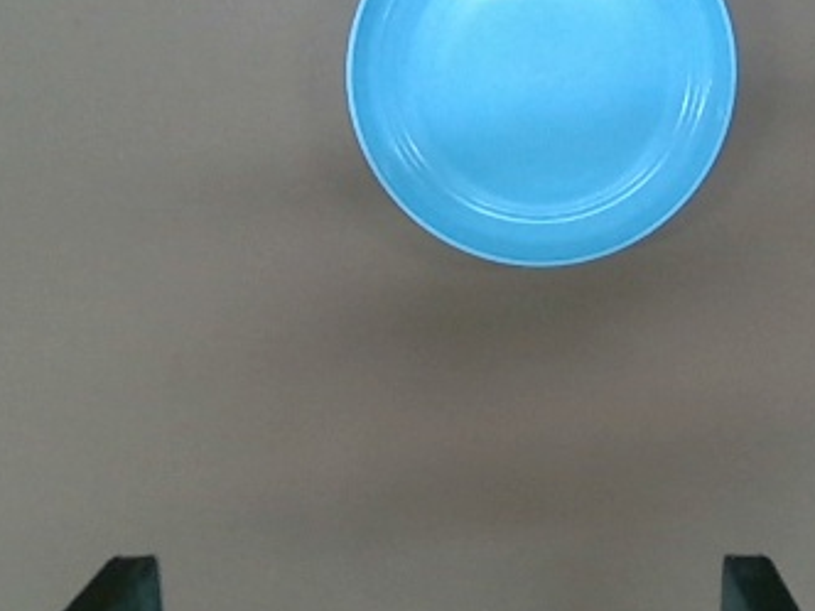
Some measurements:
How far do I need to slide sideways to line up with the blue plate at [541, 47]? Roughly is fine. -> Right: 3 centimetres
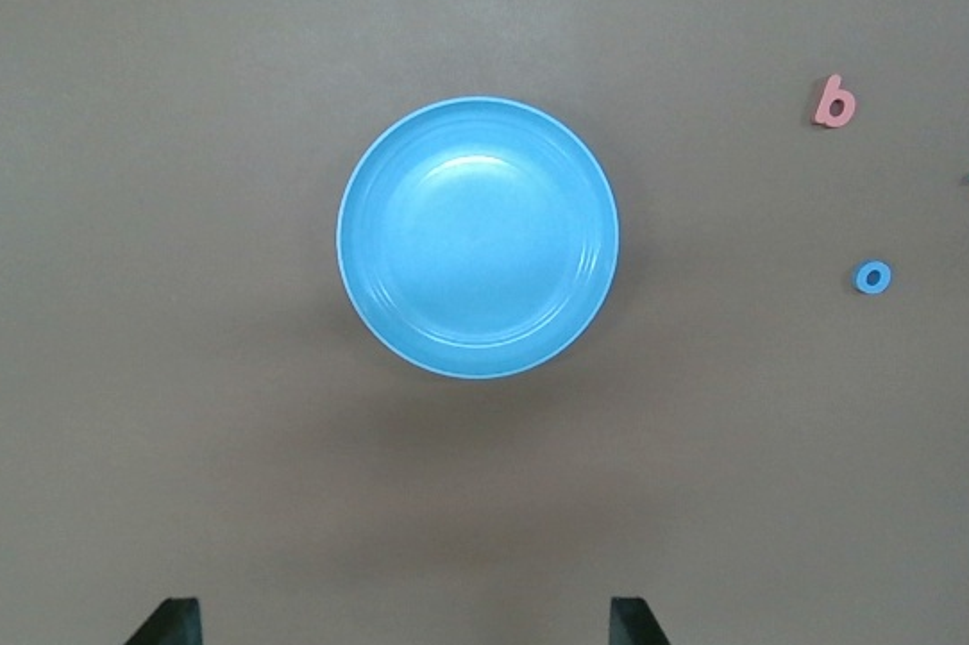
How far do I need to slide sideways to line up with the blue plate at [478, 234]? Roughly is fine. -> Right: 3 centimetres
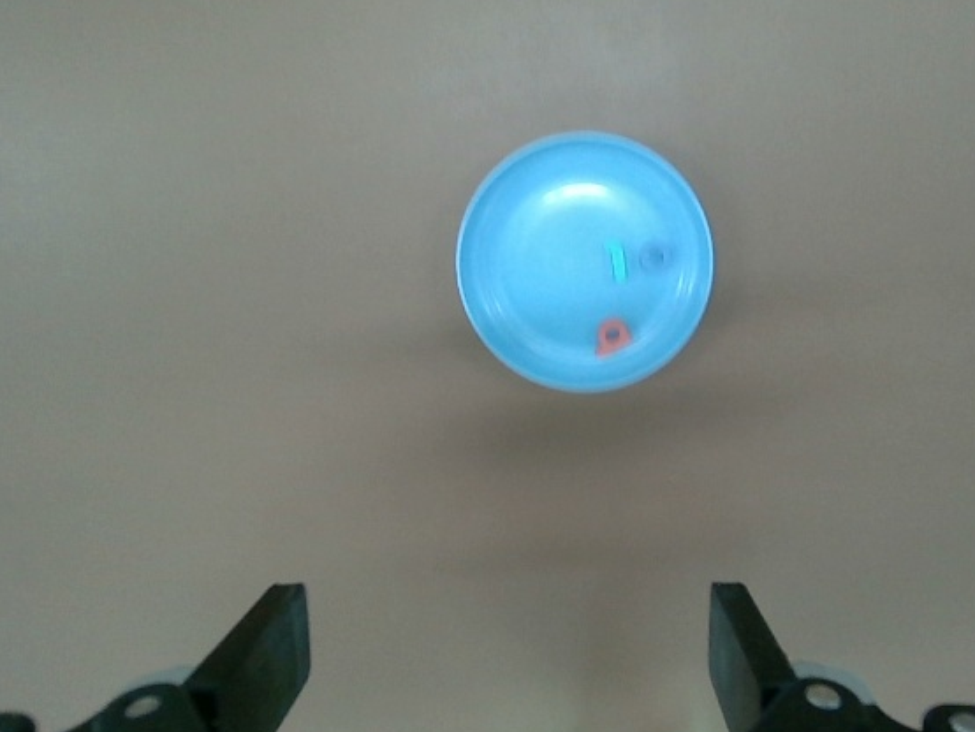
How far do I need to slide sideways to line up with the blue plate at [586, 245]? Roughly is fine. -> Right: 4 centimetres
